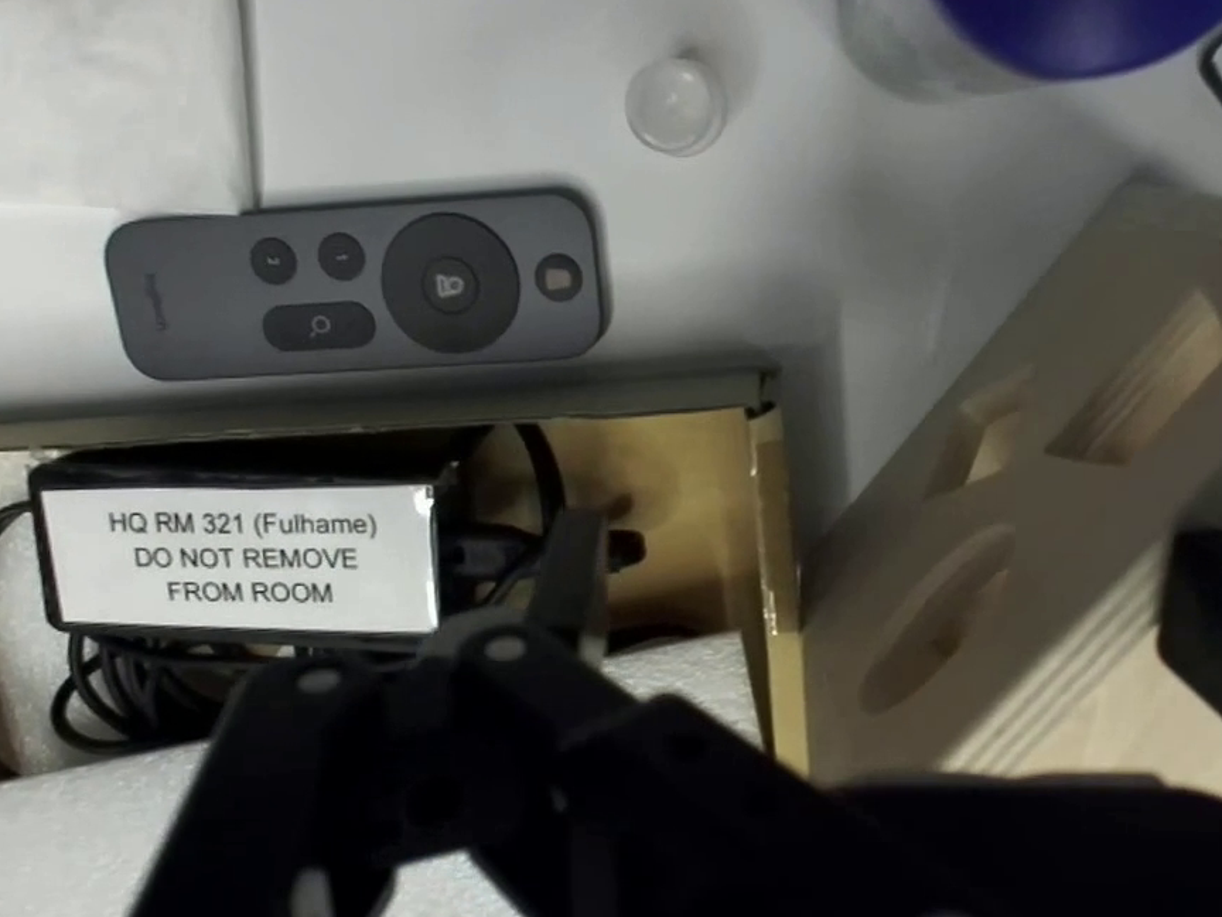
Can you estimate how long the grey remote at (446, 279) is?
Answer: around 14.1 cm
